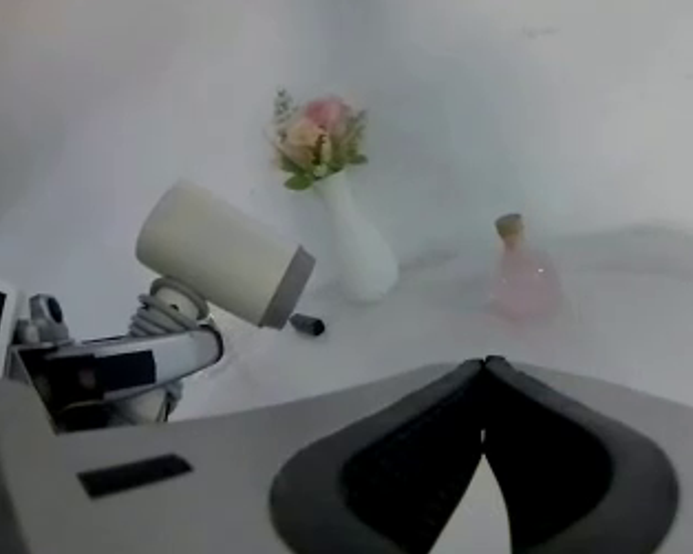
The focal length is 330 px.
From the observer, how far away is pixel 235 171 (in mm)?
645

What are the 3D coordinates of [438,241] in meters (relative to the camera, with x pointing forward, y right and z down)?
(0.566, 0.154, -0.058)

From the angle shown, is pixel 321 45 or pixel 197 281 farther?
pixel 321 45

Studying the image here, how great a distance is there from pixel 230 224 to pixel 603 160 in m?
0.524

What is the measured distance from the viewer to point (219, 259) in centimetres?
24.0

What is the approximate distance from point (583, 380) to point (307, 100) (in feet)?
1.822

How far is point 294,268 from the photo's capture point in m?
0.252

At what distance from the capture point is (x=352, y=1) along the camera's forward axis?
1.429 feet

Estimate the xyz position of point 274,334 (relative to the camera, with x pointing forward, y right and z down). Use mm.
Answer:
(594, -118, 94)

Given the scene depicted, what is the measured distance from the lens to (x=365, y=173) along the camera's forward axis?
0.556 m

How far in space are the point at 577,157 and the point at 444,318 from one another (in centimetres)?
33.4

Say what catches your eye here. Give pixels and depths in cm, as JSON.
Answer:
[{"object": "hair dryer", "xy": [224, 252], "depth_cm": 24.0}]

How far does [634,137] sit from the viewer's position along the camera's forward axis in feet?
1.180

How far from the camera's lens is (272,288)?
0.799ft

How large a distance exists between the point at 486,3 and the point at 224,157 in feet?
1.778

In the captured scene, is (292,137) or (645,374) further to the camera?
(292,137)

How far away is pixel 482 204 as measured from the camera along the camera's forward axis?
0.507m

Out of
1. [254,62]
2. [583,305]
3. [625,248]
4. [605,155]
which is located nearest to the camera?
[583,305]
